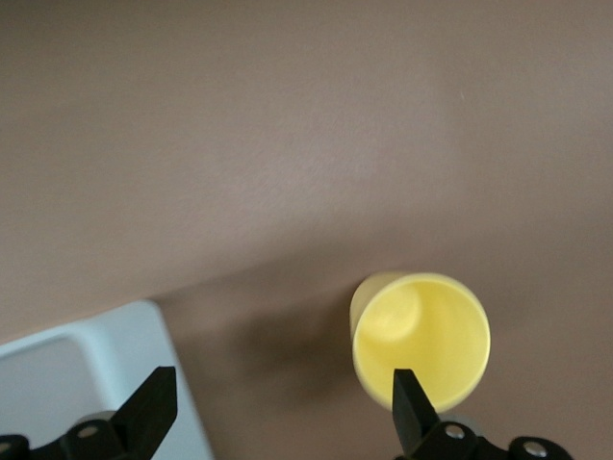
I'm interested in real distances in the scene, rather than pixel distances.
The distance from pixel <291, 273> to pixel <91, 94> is 19.6 cm.
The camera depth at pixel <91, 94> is 27.2 cm.
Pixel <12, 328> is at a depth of 27.5 cm.
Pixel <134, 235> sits 27.7 cm from the camera.
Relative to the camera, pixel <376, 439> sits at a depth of 29.2 cm.
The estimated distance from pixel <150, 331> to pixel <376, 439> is 19.4 cm.
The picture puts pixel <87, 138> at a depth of 27.3 cm.
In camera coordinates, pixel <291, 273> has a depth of 28.3 cm.
